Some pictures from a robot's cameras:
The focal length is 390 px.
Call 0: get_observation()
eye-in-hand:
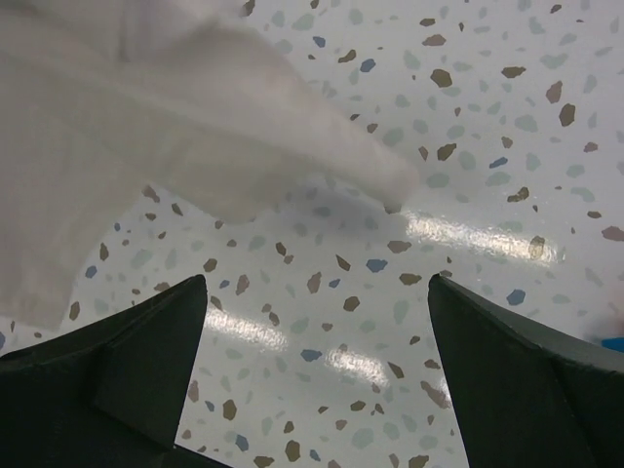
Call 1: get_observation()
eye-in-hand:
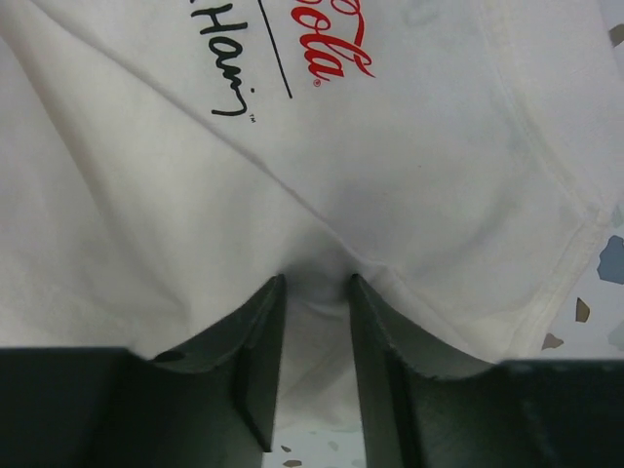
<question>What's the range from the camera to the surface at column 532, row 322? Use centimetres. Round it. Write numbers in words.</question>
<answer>fifteen centimetres</answer>
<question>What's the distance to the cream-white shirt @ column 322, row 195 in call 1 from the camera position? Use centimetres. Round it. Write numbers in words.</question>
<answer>thirteen centimetres</answer>
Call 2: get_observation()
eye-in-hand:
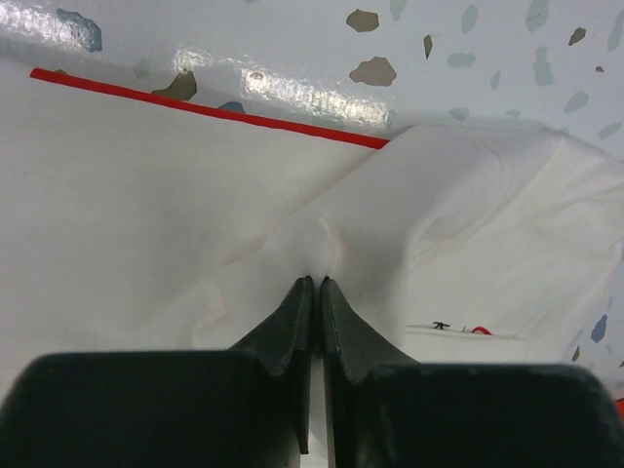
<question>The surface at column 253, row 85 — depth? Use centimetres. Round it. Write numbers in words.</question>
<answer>fifteen centimetres</answer>
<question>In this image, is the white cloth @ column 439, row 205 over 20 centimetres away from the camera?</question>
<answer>no</answer>
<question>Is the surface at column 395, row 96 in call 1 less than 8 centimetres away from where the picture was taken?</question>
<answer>no</answer>
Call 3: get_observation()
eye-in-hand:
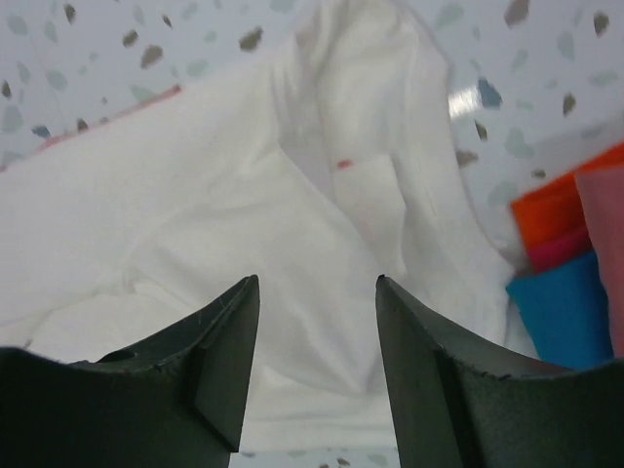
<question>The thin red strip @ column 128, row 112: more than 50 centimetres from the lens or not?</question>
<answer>no</answer>
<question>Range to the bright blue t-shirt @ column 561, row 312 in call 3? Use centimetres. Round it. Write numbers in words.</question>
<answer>twenty-one centimetres</answer>
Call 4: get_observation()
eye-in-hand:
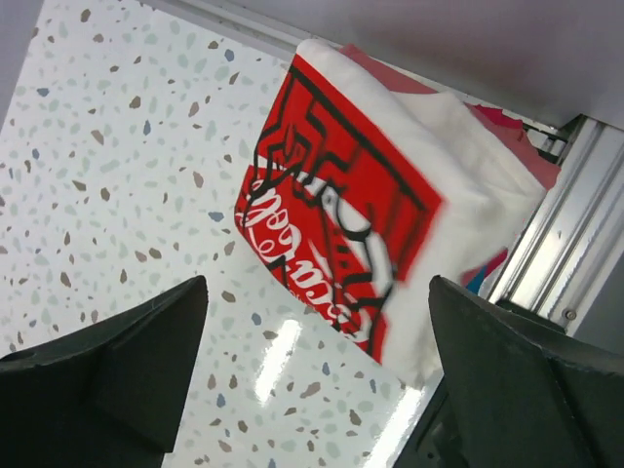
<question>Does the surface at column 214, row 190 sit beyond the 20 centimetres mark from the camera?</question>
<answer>yes</answer>
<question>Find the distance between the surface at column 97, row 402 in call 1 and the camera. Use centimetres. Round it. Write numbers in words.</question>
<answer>three centimetres</answer>
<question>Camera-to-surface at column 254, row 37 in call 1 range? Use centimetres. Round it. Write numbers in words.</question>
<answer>eleven centimetres</answer>
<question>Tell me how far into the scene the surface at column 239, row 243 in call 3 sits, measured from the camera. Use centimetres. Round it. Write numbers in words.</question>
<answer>twenty-nine centimetres</answer>
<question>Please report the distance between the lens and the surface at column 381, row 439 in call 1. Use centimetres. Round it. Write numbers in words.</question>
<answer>seven centimetres</answer>
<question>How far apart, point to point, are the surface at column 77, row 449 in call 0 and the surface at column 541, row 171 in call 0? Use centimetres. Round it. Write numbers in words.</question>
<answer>thirty-six centimetres</answer>
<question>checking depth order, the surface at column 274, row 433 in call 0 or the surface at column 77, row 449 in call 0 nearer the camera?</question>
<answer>the surface at column 77, row 449 in call 0</answer>
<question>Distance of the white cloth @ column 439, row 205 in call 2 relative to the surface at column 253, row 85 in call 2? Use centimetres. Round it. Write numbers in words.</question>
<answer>nine centimetres</answer>
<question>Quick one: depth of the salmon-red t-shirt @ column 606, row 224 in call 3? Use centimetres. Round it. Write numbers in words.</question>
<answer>eighteen centimetres</answer>
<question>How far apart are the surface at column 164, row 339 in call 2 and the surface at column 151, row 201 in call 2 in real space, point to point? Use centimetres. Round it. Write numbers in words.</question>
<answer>seven centimetres</answer>
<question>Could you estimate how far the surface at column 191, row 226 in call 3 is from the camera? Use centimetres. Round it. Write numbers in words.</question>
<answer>twenty-nine centimetres</answer>
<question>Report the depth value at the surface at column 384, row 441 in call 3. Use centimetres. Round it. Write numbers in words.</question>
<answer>twenty-nine centimetres</answer>
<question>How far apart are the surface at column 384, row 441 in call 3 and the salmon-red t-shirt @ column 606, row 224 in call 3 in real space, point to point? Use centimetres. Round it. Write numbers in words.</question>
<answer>twenty-one centimetres</answer>
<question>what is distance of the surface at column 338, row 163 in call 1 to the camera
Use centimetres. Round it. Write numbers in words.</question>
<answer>thirteen centimetres</answer>
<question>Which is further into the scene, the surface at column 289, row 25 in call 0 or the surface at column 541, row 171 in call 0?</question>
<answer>the surface at column 289, row 25 in call 0</answer>
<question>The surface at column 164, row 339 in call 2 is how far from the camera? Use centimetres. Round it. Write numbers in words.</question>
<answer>eighteen centimetres</answer>
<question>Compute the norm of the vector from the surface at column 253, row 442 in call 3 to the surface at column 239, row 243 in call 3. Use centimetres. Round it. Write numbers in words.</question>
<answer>sixteen centimetres</answer>
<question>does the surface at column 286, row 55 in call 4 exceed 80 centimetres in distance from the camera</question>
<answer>no</answer>
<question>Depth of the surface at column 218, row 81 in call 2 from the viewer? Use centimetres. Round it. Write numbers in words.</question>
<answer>fifteen centimetres</answer>
